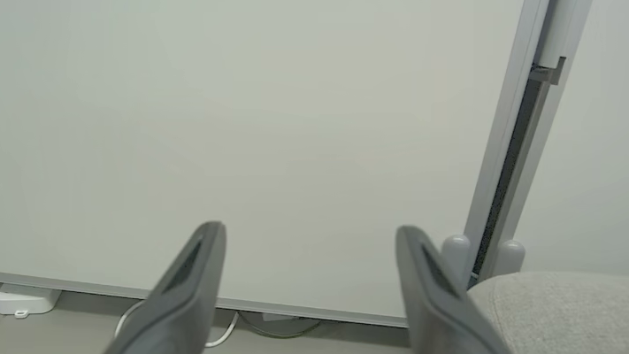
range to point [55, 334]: 27.3 inches.
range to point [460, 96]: 22.3 inches.
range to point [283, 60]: 22.2 inches.
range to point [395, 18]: 21.2 inches.
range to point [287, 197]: 24.8 inches.
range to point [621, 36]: 20.7 inches.
